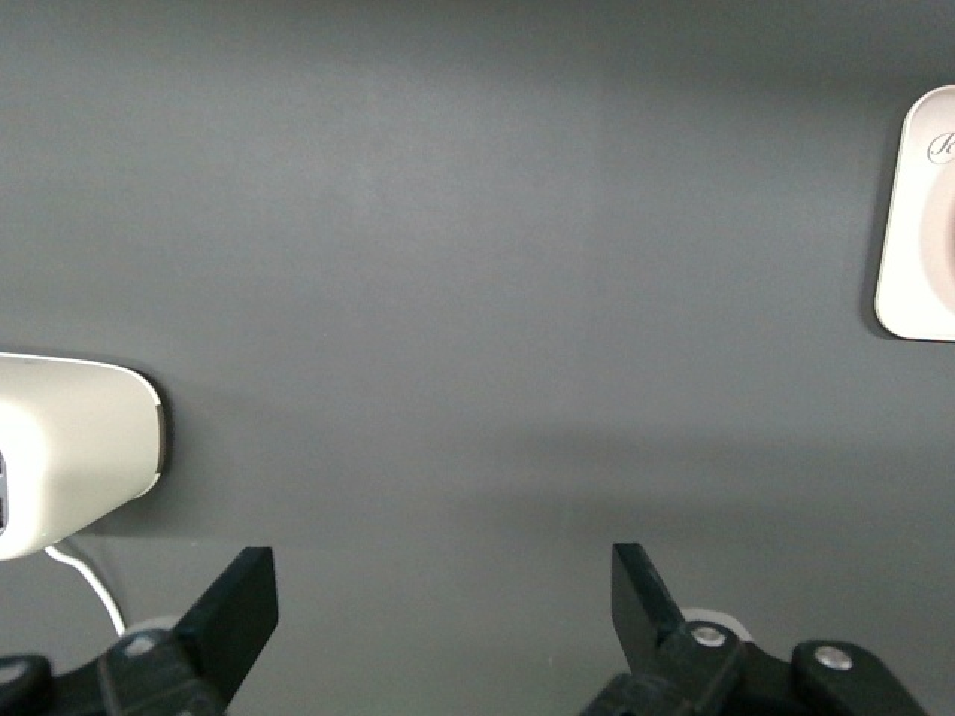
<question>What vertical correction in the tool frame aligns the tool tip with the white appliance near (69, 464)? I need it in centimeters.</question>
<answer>down: 4.0</answer>
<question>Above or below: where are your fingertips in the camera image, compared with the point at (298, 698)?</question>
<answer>above</answer>
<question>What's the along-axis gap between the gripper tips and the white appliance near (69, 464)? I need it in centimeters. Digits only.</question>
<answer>27.7</answer>
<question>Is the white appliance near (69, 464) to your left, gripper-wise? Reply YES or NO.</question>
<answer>YES</answer>
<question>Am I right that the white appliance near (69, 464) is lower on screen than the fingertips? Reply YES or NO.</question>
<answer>NO</answer>
